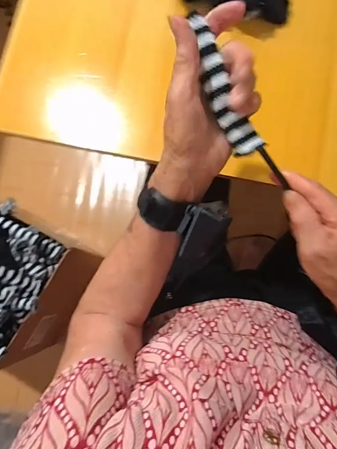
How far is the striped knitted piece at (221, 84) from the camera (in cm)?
27.5
